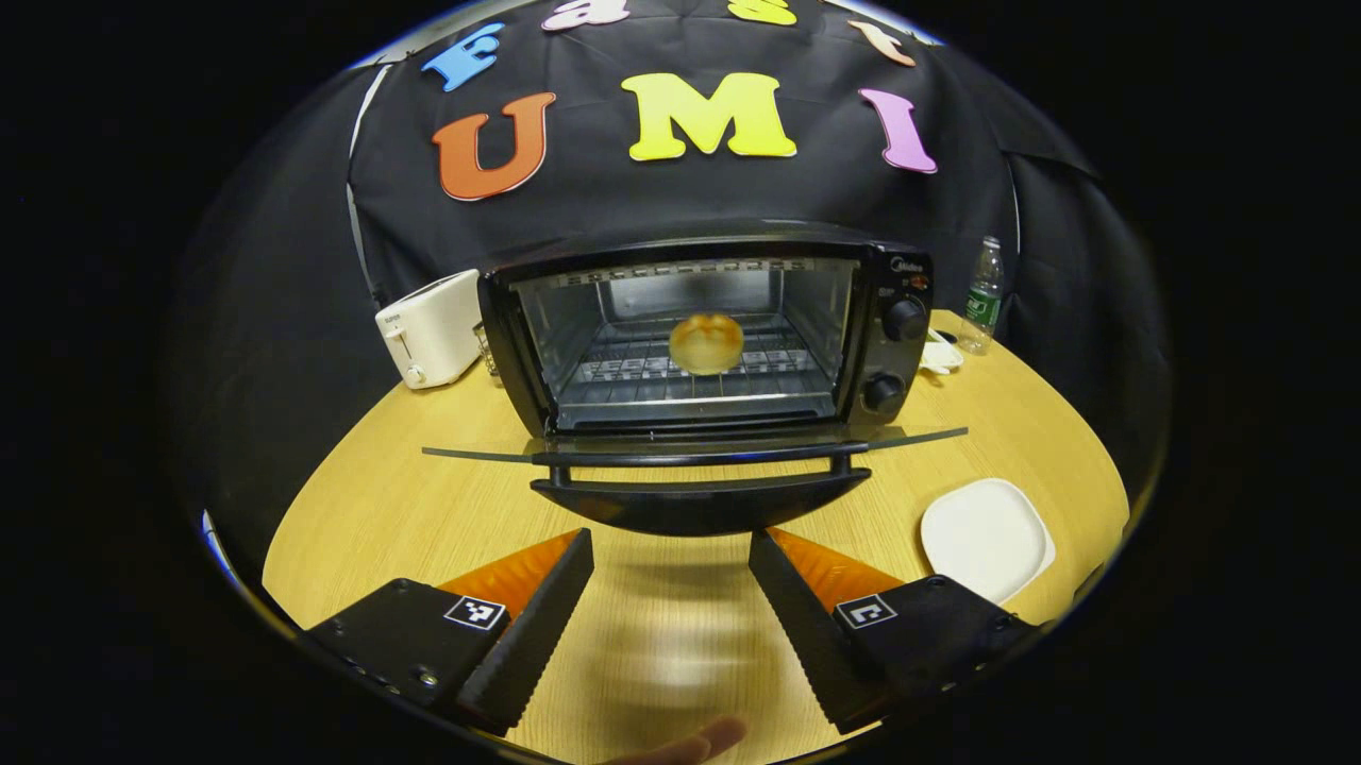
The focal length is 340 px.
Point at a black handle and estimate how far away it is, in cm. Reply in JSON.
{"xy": [702, 508], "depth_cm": 11.1}
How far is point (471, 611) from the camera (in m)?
0.061
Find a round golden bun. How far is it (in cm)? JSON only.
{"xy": [706, 336], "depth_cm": 28.2}
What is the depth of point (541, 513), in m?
0.226
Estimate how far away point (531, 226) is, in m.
0.538
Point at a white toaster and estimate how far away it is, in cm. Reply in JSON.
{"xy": [427, 322], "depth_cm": 36.2}
